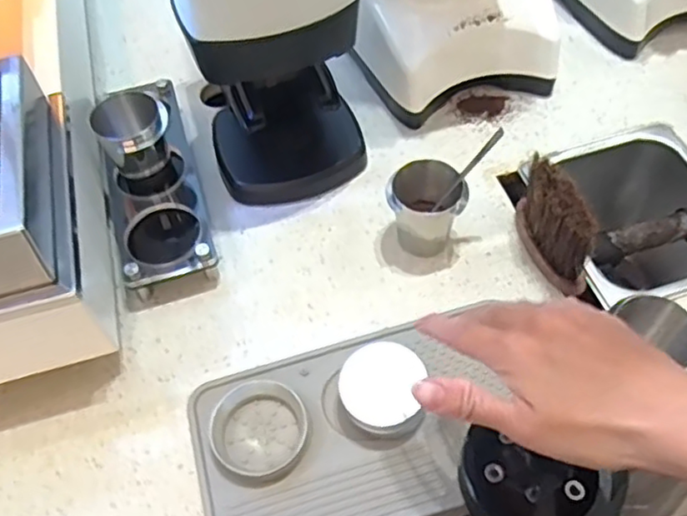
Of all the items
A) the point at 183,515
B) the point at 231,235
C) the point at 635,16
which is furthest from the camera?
the point at 635,16

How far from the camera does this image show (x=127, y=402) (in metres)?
0.497

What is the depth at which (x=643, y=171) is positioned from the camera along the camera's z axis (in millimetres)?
628

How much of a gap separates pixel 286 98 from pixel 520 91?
24.0 cm

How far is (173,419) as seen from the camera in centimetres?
48.6

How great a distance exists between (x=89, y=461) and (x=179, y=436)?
0.219ft

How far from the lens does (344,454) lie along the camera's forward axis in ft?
1.532

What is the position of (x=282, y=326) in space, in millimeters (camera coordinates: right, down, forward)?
(-50, 55, 526)

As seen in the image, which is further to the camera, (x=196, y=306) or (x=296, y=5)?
(x=196, y=306)

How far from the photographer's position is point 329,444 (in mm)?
471

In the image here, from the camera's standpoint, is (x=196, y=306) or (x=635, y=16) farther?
(x=635, y=16)

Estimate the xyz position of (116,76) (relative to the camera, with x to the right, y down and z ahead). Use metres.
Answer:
(-0.248, -0.198, 0.704)

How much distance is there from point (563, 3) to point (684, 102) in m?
0.177

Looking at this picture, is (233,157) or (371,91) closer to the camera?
(233,157)

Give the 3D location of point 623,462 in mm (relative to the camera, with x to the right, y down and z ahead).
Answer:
(118, 86, 273)

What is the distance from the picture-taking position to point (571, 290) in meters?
0.522

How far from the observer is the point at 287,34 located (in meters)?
0.478

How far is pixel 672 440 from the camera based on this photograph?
26.4 cm

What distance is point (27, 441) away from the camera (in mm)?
482

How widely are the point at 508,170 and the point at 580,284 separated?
0.454ft

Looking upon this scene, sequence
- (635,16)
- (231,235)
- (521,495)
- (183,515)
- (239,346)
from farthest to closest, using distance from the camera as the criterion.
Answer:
1. (635,16)
2. (231,235)
3. (239,346)
4. (183,515)
5. (521,495)

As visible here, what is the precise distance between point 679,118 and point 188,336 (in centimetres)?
50.7

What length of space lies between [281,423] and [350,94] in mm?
356
